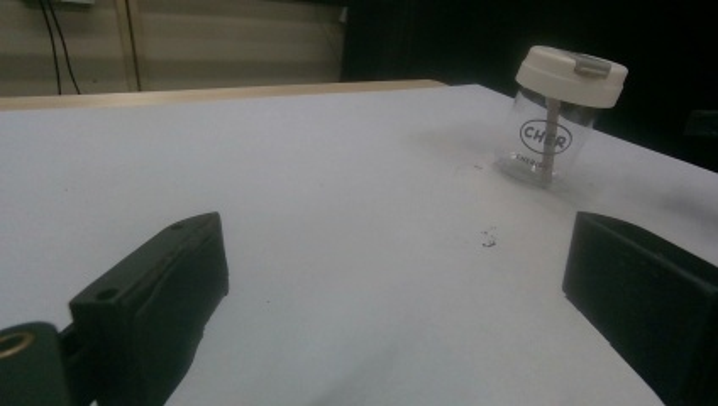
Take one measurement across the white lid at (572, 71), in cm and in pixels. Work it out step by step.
Actual size ≈ 3.6 cm
Edge pixels: (565, 101), (576, 55)
Size in the image = √((576 − 565)² + (101 − 55)²) = 47 px
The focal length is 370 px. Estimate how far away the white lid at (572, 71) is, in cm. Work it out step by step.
Depth = focal length × actual size / size in the image = 370 × 3.6 / 47 = 28.3 cm
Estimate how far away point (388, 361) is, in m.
0.166
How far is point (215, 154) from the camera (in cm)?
29.7
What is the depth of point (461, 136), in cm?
43.7
